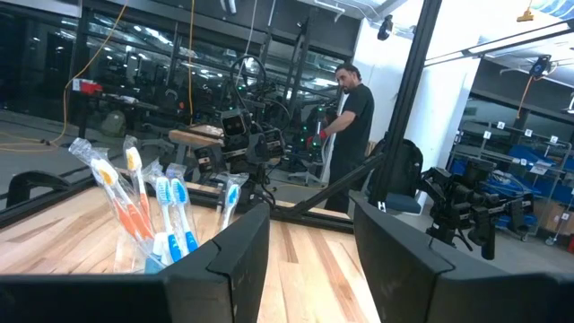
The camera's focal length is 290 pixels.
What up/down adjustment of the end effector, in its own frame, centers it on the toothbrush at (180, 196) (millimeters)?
down: 91 millimetres

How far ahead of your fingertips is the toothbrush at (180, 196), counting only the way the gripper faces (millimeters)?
roughly 199 millimetres

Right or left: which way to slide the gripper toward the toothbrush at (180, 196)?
left

